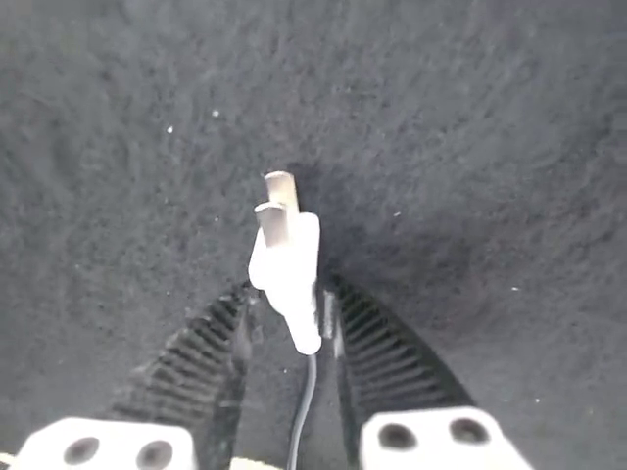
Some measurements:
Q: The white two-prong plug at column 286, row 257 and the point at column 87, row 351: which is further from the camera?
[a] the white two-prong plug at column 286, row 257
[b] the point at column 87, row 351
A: [b] the point at column 87, row 351
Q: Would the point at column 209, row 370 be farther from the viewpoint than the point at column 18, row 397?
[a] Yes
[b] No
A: [b] No
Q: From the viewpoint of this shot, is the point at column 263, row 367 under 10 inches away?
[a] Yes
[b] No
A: [a] Yes
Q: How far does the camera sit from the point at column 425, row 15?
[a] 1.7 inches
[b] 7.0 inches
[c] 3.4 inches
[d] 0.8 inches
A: [c] 3.4 inches
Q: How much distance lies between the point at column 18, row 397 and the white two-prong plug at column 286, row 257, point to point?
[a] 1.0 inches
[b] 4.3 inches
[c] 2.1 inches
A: [b] 4.3 inches
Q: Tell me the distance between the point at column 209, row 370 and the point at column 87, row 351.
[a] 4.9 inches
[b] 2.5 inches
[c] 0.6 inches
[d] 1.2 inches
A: [b] 2.5 inches
